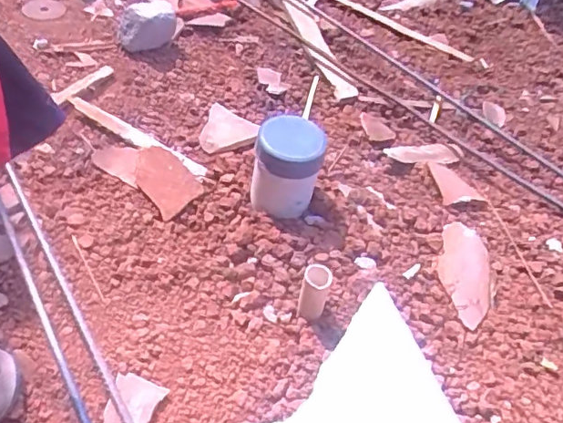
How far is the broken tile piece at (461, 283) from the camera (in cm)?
72.5
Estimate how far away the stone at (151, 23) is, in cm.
98.9
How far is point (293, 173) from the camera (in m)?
0.70
